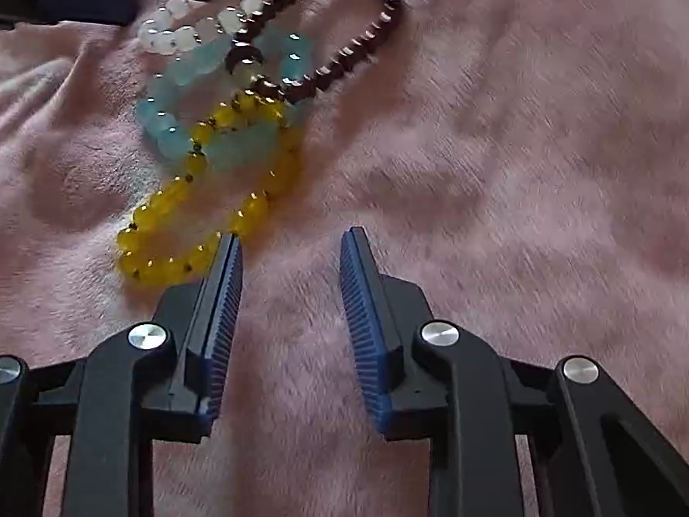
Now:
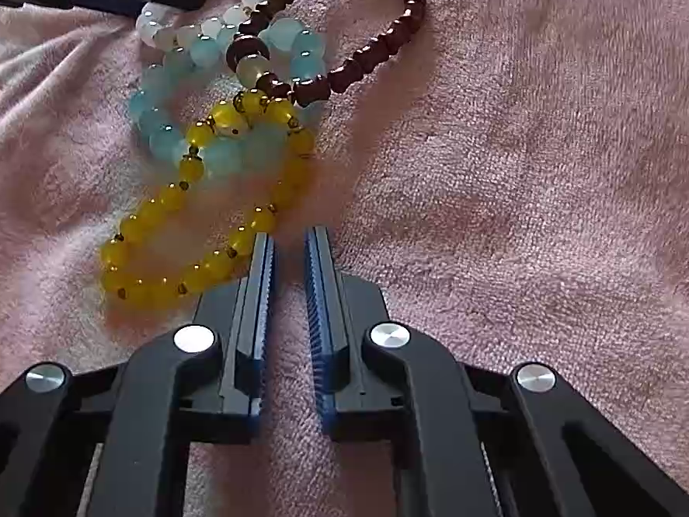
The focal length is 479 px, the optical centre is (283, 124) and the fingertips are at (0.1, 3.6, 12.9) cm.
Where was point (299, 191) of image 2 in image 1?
[291, 179]
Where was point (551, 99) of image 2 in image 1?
[515, 89]
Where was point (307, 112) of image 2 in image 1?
[297, 109]
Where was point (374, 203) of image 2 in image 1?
[357, 186]
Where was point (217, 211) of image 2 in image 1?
[219, 199]
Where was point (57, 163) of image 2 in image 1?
[75, 168]
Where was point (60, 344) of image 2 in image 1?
[87, 326]
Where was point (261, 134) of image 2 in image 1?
[256, 131]
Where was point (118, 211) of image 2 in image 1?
[133, 207]
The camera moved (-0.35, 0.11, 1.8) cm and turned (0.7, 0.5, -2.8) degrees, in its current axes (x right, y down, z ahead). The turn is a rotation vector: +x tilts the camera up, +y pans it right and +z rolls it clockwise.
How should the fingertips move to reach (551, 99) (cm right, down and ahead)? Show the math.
Same point in image 1: (515, 89)
Lens distortion: too large to triangulate
Estimated depth ≈ 11.7 cm
Right of the camera ≈ 7.4 cm
Down from the camera ≈ -0.7 cm
From the fingertips = (right, down, depth) − fingertips = (7.4, -0.7, 11.7) − (0.1, 3.6, 12.9) = (7.3, -4.3, -1.2) cm
If I closed now, would that point be between the fingertips? no
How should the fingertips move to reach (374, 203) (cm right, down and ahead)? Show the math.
Same point in image 1: (357, 186)
Lens distortion: small
With the camera's turn undone = (357, 186) rotated by (-0.7, -0.5, 2.8) degrees = (350, 195)
Parallax in x = 350 − 374 = -24 px
Pixels from centre = 350 − 283 = 67 px
Depth = (focal length × move right − pixels from centre × move ahead) / parallax = (479 × (-0.35) − 67 × 1.8) / (-24) = (-167.65 − 120.6) / (-24) = -288.25 / (-24) = 12.0 cm
Right of the camera = (x − centre x) × depth / focal length = (374 − 283) × 12.0 / 479 = 2.3 cm
Down from the camera = (y − centre y) × depth / focal length = (203 − 124) × 12.0 / 479 = 2.0 cm
From the fingertips = (right, down, depth) − fingertips = (2.3, 2.0, 12.0) − (0.1, 3.6, 12.9) = (2.2, -1.6, -0.9) cm
If I closed now, would that point be between the fingertips? no
